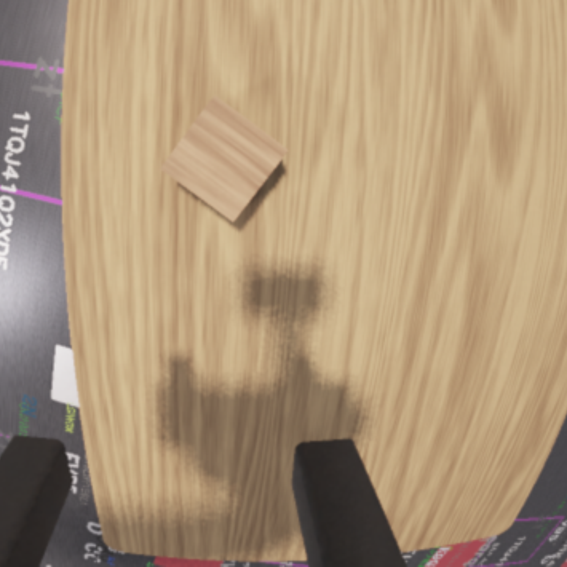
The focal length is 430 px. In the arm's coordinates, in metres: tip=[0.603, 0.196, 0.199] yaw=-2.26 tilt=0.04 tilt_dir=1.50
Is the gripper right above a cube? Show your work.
Cube: pixel (224, 158)
Going straight down, the gripper lands at: (211, 272)
Error right in the image ≈ 0.008 m
Error up in the image ≈ 0.061 m
Image right, in the arm's axes = (cos(yaw), sin(yaw)) = (cos(-2.26), sin(-2.26)) = (-0.636, -0.772)
Image up, in the arm's axes = (-sin(yaw), cos(yaw)) = (0.772, -0.636)
Move = error right × image right + error up × image up = 0.008 × (-0.636, -0.772) + 0.061 × (0.772, -0.636) = (0.042, -0.045) m
Target = tip + move = (0.603, 0.196) + (0.042, -0.045) = (0.645, 0.151) m
Length of the move = √(0.042² + (-0.045)²) = 0.062 m
Lined up (within 0.02 m)? 0.062 ≥ 0.02, so no
